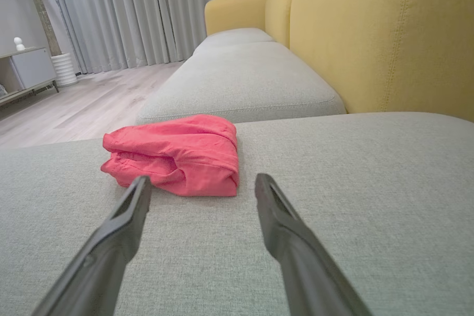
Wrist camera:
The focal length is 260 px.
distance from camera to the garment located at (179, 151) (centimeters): 26.6
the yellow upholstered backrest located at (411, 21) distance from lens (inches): 17.9
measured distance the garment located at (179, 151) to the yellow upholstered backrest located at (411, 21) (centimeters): 51.4
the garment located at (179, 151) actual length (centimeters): 14.0
